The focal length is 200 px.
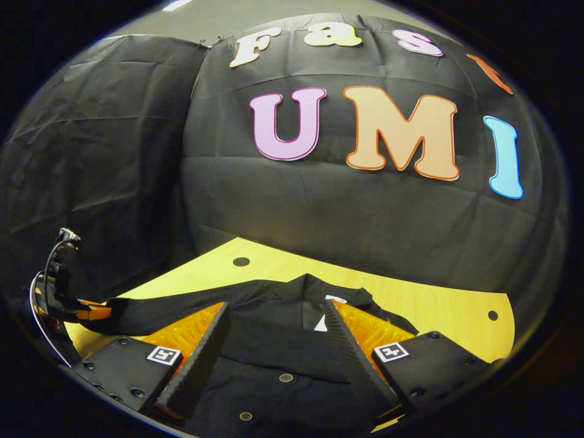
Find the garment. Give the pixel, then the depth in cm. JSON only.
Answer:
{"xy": [278, 371], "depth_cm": 24.9}

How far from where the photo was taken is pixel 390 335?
0.271ft

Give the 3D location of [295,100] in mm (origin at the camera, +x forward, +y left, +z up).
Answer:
(581, -24, 467)

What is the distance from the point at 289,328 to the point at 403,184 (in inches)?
20.25

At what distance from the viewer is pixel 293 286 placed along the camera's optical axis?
1.585 ft

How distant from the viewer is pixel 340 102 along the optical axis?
52.2cm

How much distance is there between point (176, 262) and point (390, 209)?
1114mm

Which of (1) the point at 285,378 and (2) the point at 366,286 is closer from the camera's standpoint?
(1) the point at 285,378

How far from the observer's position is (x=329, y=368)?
247 millimetres

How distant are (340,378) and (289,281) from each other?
31.4cm

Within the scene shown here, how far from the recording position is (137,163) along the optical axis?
666 millimetres

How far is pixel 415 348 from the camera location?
0.060m

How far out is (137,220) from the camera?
736 millimetres

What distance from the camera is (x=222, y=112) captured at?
0.727 m

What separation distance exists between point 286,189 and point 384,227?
0.349m

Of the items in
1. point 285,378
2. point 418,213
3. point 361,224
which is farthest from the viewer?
point 361,224

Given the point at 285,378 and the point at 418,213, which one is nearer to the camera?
the point at 285,378

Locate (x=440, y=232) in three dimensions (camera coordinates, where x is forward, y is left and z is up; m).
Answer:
(0.477, -0.446, -0.031)
